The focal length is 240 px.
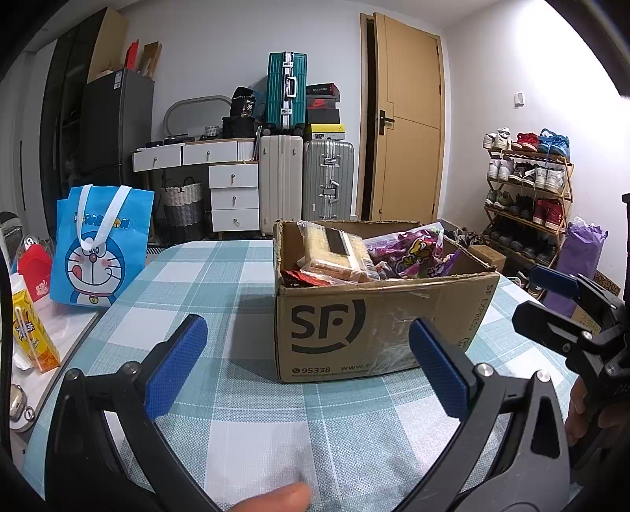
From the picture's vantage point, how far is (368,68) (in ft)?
6.543

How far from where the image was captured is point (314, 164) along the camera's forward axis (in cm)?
190.6

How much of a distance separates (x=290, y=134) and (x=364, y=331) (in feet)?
6.527

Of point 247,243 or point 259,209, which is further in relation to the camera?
point 259,209

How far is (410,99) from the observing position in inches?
83.59

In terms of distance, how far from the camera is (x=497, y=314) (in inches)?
12.12

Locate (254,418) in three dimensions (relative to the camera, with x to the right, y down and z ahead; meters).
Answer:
(-0.052, 0.166, 0.189)

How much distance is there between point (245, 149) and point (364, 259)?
188.2cm

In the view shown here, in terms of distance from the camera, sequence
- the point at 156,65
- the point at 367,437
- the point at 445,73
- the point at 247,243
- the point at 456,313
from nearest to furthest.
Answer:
the point at 367,437 < the point at 456,313 < the point at 247,243 < the point at 156,65 < the point at 445,73

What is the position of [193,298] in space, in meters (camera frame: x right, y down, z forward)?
(-0.197, 0.086, 0.376)

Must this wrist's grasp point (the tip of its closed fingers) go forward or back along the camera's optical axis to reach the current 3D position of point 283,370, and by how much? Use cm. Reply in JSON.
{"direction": "forward", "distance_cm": 9.1}

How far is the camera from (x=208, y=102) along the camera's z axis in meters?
1.842

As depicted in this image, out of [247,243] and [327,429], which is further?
[247,243]

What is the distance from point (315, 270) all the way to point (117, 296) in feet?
1.732

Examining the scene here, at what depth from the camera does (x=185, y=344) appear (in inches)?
3.27

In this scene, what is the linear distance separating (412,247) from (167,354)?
25.1 cm

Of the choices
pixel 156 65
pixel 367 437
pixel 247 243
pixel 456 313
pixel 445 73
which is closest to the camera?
pixel 367 437

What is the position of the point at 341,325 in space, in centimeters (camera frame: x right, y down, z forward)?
(2.9, 6.7, 20.2)

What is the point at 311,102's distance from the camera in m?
1.868

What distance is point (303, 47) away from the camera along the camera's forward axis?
181.4 cm

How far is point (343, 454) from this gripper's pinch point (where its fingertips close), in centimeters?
14.7

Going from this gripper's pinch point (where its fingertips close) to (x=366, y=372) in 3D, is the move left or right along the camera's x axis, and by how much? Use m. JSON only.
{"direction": "right", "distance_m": 0.063}

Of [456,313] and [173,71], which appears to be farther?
[173,71]

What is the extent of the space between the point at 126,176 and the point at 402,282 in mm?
2253

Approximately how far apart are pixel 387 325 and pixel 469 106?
2.920 meters

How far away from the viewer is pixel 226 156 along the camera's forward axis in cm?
183.0

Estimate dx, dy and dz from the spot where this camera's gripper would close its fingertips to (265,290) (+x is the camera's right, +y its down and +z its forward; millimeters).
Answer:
(-74, 39, 284)
